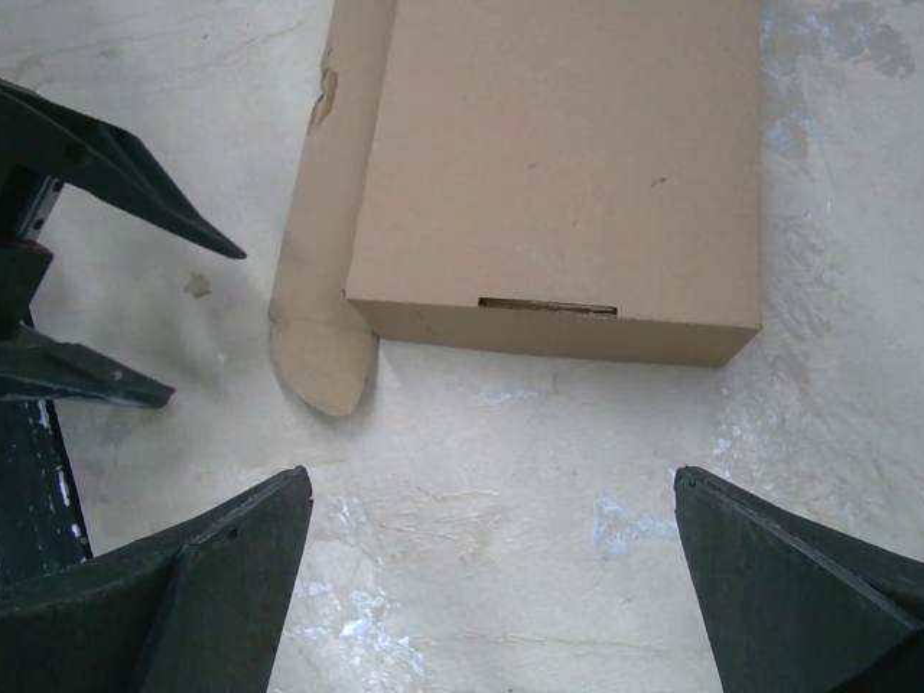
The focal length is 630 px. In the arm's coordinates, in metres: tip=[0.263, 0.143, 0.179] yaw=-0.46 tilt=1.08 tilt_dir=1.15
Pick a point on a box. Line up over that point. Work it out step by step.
Box: pixel (550, 217)
Spot straight below the gripper: (522, 496)
Error right in the picture: about 0.016 m
Error up in the picture: about 0.119 m
Picture right, in the arm's axes = (cos(yaw), sin(yaw)) = (cos(-0.46), sin(-0.46)) = (0.896, -0.444)
Picture up, in the arm's axes = (-sin(yaw), cos(yaw)) = (0.444, 0.896)
Move = error right * picture right + error up * picture up = 0.016 * (0.896, -0.444) + 0.119 * (0.444, 0.896) = (0.067, 0.100) m
New position = tip + move = (0.263, 0.143) + (0.067, 0.100) = (0.330, 0.243) m
Distance to move = sqrt(0.067^2 + 0.100^2) = 0.120 m
Lined up before the move (within 0.02 m)? 0.120 >= 0.02, so no
